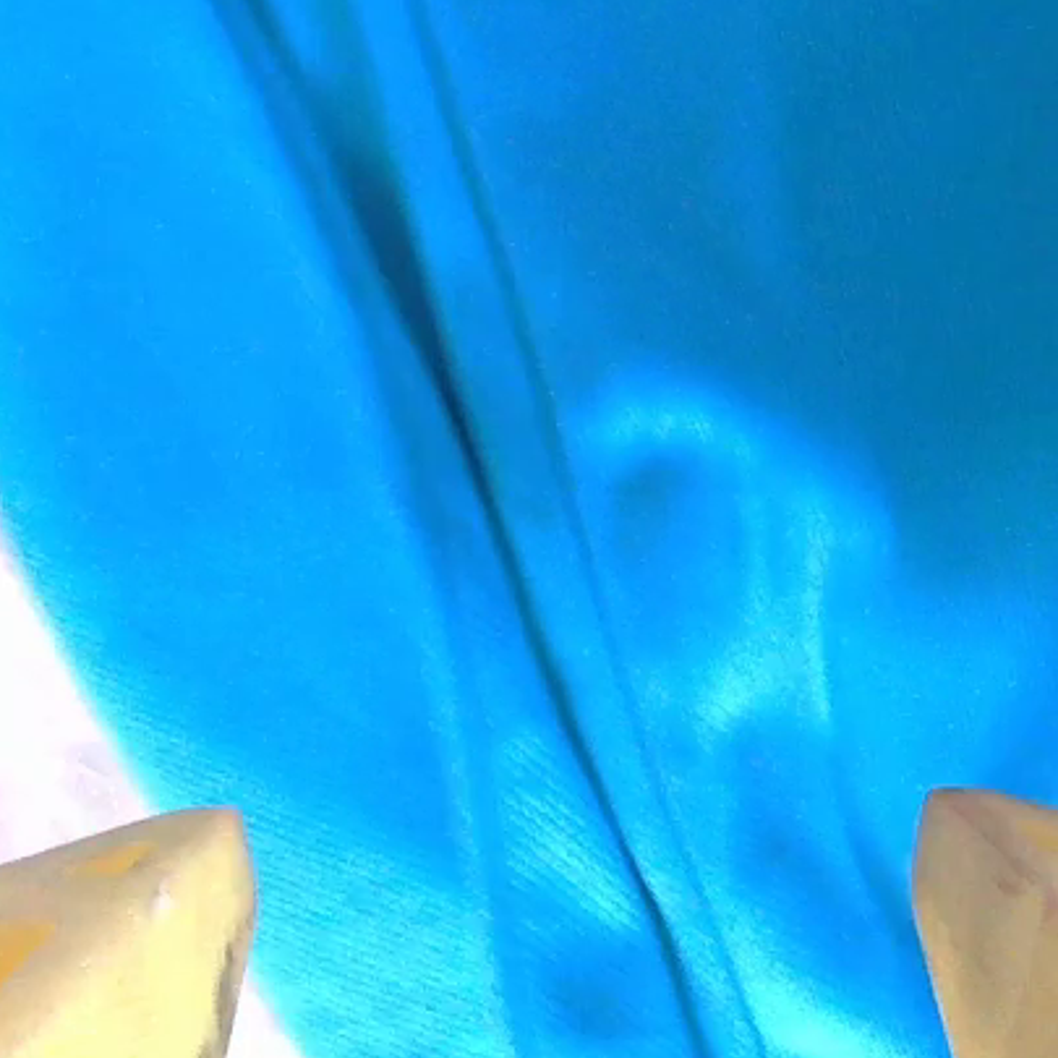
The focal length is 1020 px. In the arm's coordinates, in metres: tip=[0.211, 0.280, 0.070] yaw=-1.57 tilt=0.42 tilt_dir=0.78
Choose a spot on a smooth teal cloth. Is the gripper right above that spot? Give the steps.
Smooth teal cloth: at (636, 351)
Going straight down, the gripper lands at: (708, 627)
Gap right in the image ~ -0.010 m
Gap up in the image ~ 0.042 m
Image right, in the arm's axes = (cos(yaw), sin(yaw)) = (cos(-1.57), sin(-1.57)) = (0.001, -1.000)
Image up, in the arm's axes = (-sin(yaw), cos(yaw)) = (1.000, 0.001)
Move = gap right * image right + gap up * image up = -0.010 * (0.001, -1.000) + 0.042 * (1.000, 0.001) = (0.042, 0.010) m
New position = tip + move = (0.211, 0.280) + (0.042, 0.010) = (0.253, 0.290) m
Distance to move = sqrt(0.042**2 + 0.010**2) = 0.043 m
Lined up (within 0.02 m)? 0.043 >= 0.02, so no
